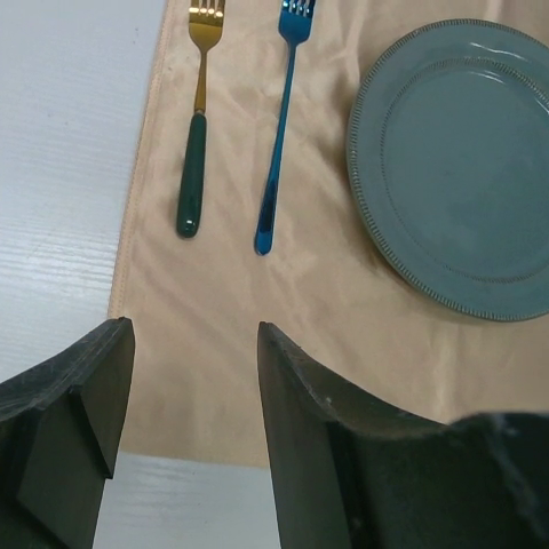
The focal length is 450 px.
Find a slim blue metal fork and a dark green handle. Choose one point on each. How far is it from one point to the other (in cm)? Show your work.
Slim blue metal fork: at (296, 17), depth ~ 31.6 cm
Dark green handle: at (192, 182), depth ~ 28.4 cm
Offset across the image ~ 14.5 cm
Depth offset = 31.6 - 28.4 = 3.2 cm
Distance = sqrt(offset across the image**2 + depth offset**2) = sqrt(14.5**2 + 3.2**2) = 14.8 cm
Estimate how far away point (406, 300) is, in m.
0.308
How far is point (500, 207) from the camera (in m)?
0.324
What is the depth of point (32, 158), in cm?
27.9
